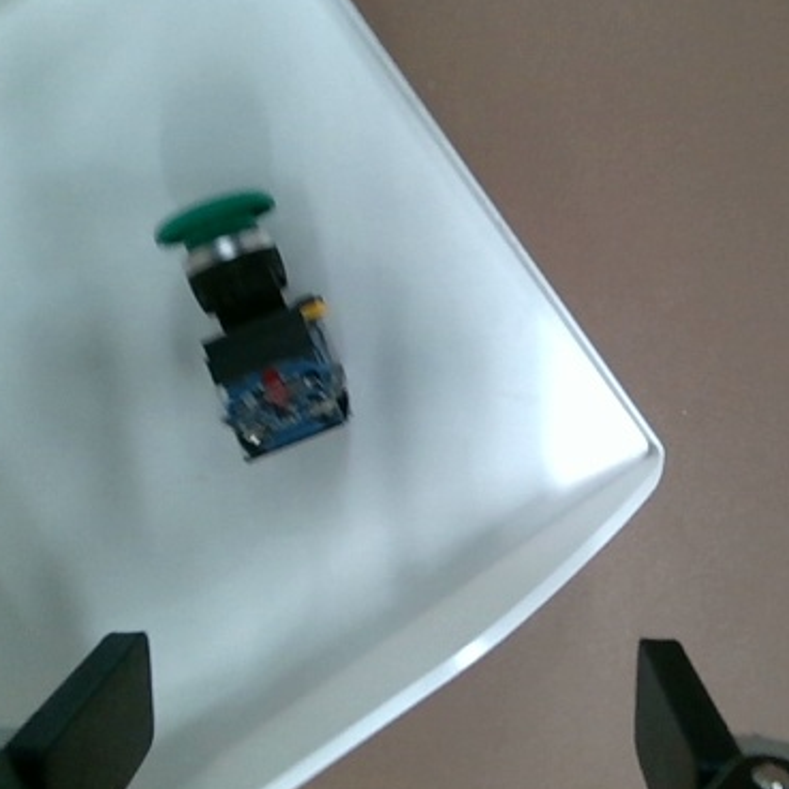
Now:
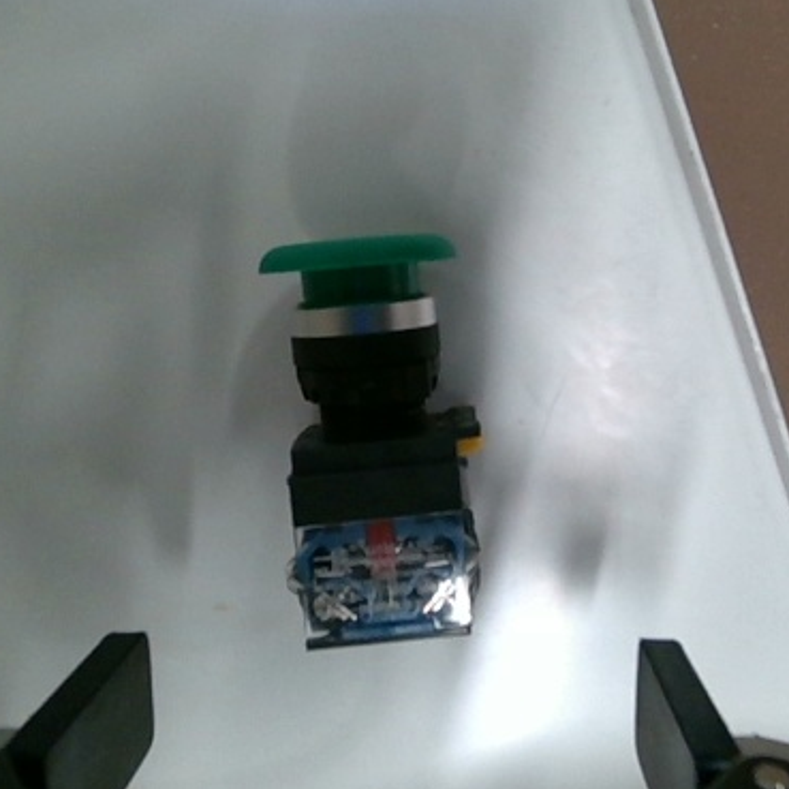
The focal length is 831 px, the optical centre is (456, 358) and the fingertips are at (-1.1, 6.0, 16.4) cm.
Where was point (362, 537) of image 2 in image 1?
[259, 382]
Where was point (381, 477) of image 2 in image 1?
[260, 341]
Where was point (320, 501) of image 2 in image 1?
[226, 367]
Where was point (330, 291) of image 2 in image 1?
[199, 240]
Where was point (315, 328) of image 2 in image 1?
[198, 266]
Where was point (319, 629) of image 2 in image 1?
[250, 448]
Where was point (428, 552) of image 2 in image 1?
[303, 379]
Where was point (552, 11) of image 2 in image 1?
[302, 36]
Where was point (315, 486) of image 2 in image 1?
[222, 359]
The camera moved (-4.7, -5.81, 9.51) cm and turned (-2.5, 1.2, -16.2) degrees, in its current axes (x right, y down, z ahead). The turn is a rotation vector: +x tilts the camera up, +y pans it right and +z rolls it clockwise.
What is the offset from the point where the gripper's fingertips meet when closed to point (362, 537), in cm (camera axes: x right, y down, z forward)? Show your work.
Same point in image 1: (259, 382)
Lens distortion: small
Corrected for the turn = (259, 382) rotated by (2.5, -1.2, 16.2) degrees = (247, 288)
Disparity in y = 288 − 537 = -249 px
Pixels from centre = 288 − 358 = -70 px
Depth = (focal length × move down − pixels from centre × move ahead) ÷ disparity = (831 × (-5.81) − (-70) × 9.51) ÷ (-249) = (-4828.11 − (-665.7)) ÷ (-249) = -4162.41 ÷ (-249) = 16.7 cm
Right of the camera = (x − centre x) × depth ÷ focal length = (362 − 456) × 16.7 ÷ 831 = -1.9 cm
Down from the camera = (y − centre y) × depth ÷ focal length = (537 − 358) × 16.7 ÷ 831 = 3.6 cm
Offset = (right, down, depth) − fingertips = (-1.9, 3.6, 16.7) − (-1.1, 6.0, 16.4) = (-0.8, -2.4, 0.3) cm
Between the fingers? no
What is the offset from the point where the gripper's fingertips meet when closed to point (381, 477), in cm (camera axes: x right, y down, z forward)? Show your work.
Same point in image 1: (260, 341)
Lens distortion: small
Corrected for the turn = (260, 341) rotated by (2.5, -1.2, 16.2) degrees = (259, 248)
Disparity in y = 248 − 477 = -229 px
Pixels from centre = 248 − 358 = -110 px
Depth = (focal length × move down − pixels from centre × move ahead) ÷ disparity = (831 × (-5.81) − (-110) × 9.51) ÷ (-229) = (-4828.11 − (-1046.1)) ÷ (-229) = -3782.01 ÷ (-229) = 16.5 cm
Right of the camera = (x − centre x) × depth ÷ focal length = (381 − 456) × 16.5 ÷ 831 = -1.5 cm
Down from the camera = (y − centre y) × depth ÷ focal length = (477 − 358) × 16.5 ÷ 831 = 2.4 cm
Offset = (right, down, depth) − fingertips = (-1.5, 2.4, 16.5) − (-1.1, 6.0, 16.4) = (-0.4, -3.6, 0.1) cm
Between the fingers? no
